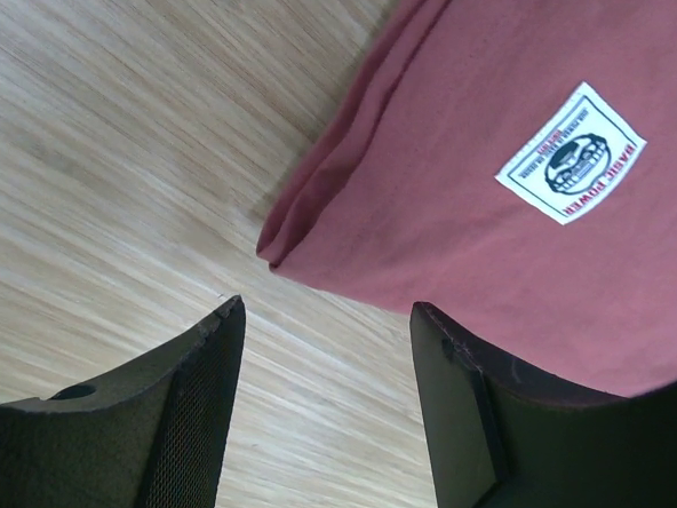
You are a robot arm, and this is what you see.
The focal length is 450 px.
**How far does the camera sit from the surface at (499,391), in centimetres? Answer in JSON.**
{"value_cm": 7.2}

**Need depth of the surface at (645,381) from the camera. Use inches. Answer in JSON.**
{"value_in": 10.0}

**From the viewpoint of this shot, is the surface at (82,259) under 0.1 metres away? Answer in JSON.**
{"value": false}

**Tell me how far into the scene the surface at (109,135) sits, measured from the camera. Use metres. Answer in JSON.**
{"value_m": 0.132}

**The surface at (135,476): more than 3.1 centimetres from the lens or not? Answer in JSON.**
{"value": true}

